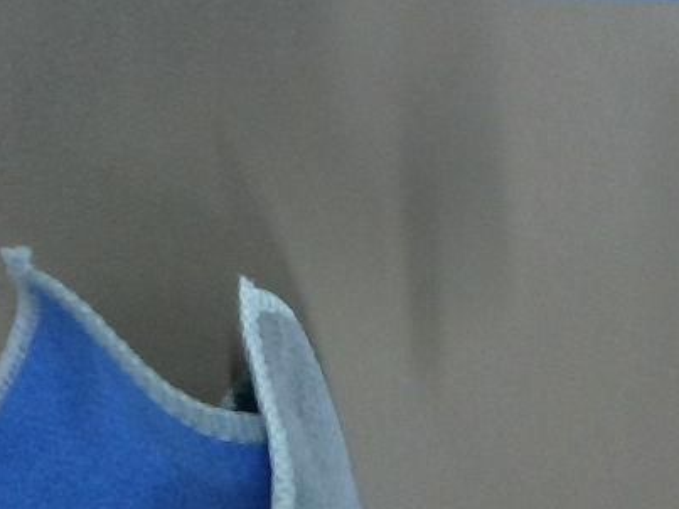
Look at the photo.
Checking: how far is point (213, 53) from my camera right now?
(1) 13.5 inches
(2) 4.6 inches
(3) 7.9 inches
(3)
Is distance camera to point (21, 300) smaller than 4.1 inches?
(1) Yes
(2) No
(2)
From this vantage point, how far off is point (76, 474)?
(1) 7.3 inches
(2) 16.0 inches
(1)
